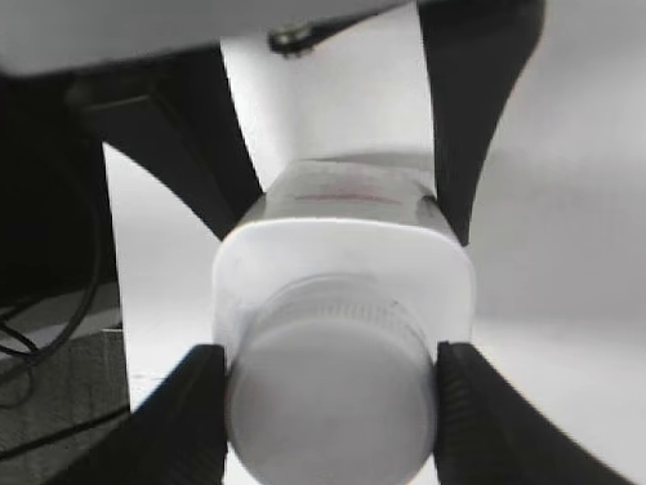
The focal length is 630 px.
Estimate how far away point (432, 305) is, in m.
0.132
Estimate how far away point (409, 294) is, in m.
0.131
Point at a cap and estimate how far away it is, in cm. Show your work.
Position in the image: (330, 414)
Edge pixels: (228, 393), (432, 393)
Span in pixels = 432 − 228 = 204 px
Real span ≈ 3.5 cm
Depth = focal length × real span / span in pixels = 630 × 3.5 / 204 = 10.8 cm
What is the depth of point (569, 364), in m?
0.225
